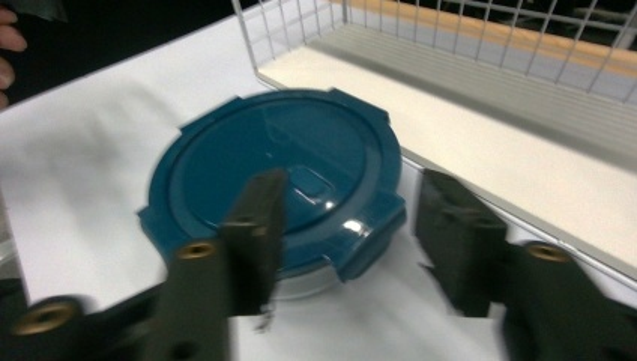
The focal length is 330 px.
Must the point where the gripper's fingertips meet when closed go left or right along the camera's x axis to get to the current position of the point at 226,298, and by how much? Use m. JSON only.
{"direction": "left", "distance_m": 0.025}

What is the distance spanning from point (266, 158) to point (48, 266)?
0.631 feet

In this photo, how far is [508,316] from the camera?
0.07 metres

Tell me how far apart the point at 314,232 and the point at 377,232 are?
0.03 m

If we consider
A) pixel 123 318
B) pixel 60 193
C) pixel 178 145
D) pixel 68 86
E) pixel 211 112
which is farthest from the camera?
pixel 68 86

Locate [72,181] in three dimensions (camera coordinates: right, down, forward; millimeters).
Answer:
(-229, 1, 303)

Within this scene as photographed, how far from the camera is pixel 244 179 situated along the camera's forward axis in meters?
0.18

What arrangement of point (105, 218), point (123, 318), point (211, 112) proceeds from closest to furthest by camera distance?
point (123, 318) → point (211, 112) → point (105, 218)

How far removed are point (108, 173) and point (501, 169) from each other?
33.6cm

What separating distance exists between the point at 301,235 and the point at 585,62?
352 millimetres

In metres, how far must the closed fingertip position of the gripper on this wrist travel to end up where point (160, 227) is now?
0.11

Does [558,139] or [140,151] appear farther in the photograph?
[140,151]

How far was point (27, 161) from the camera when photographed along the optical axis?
13.12 inches

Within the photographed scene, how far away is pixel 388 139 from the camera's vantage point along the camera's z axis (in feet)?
0.62

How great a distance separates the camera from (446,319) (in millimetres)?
183

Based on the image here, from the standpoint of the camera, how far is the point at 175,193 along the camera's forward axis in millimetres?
181

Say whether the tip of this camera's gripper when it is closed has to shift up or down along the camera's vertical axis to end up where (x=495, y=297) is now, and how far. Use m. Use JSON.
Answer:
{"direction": "down", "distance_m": 0.021}

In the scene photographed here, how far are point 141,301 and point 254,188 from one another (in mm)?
39

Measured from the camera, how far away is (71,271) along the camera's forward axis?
23.5cm

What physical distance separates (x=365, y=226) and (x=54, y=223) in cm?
26.8

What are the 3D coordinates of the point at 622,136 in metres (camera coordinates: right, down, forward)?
(0.228, -0.033, 0.243)

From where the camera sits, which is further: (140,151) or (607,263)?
(140,151)

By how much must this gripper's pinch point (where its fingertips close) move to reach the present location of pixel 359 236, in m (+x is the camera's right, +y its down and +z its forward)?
(0.010, 0.019, 0.038)

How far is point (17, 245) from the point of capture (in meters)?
0.26

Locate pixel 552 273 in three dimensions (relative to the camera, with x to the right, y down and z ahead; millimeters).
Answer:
(45, 18, 62)

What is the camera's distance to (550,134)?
0.831 feet
